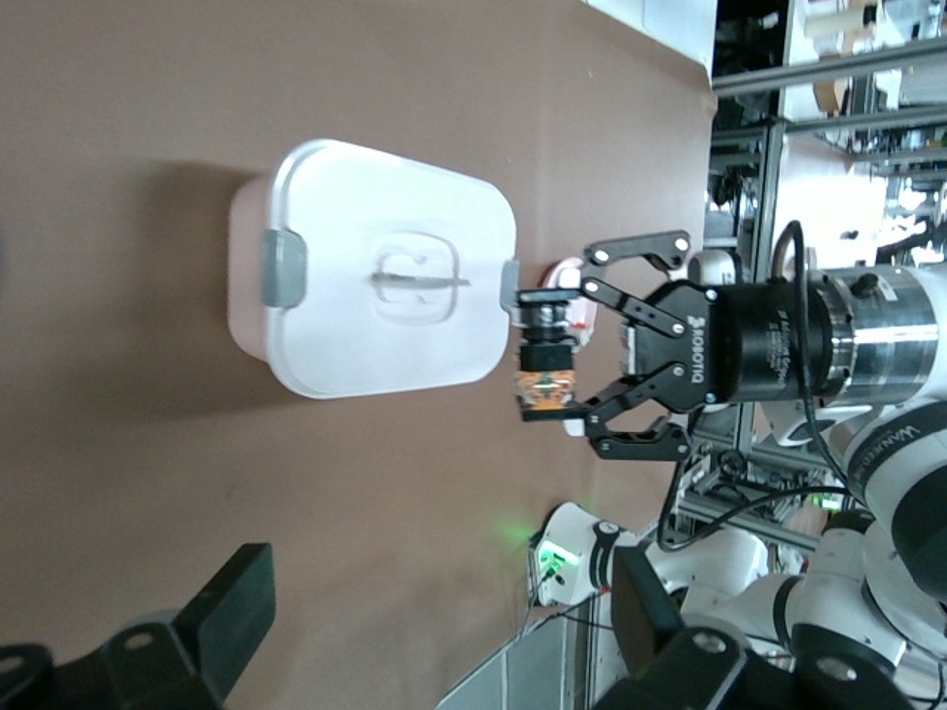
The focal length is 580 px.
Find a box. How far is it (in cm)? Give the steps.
Position in the image: (372, 194)
Opposite edges: (383, 393), (395, 155)
Size in pixels = √((395 − 383)² + (393 − 155)²) = 238 px
Real size ≈ 23.8 cm
Depth = focal length × real size ÷ size in pixels = 580 × 23.8 ÷ 238 = 58.0 cm
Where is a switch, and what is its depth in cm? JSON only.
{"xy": [543, 388], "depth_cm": 31.1}
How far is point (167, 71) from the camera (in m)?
0.539
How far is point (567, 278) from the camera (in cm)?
104.8
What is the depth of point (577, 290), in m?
0.311
